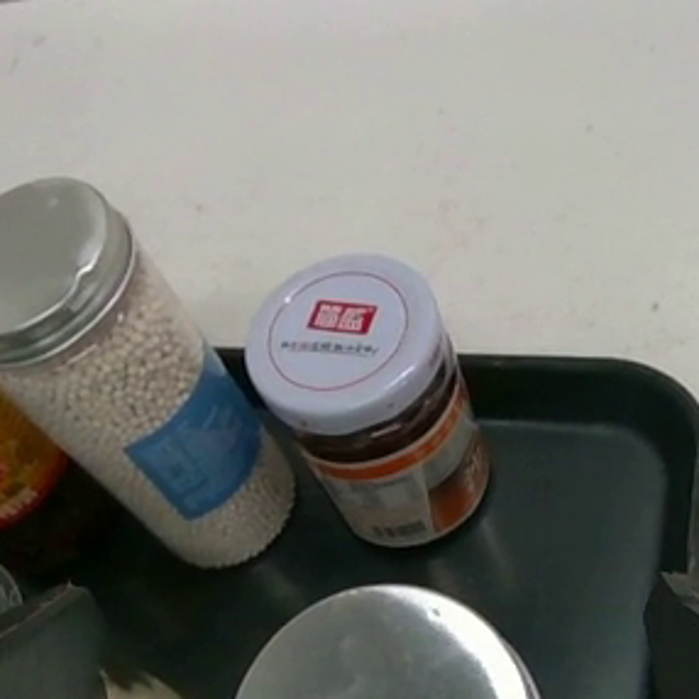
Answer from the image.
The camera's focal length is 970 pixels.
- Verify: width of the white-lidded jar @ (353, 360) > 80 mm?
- No.
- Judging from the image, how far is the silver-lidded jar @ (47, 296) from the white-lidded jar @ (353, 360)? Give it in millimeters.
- About 87 mm.
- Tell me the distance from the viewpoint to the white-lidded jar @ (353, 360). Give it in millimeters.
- About 286 mm.
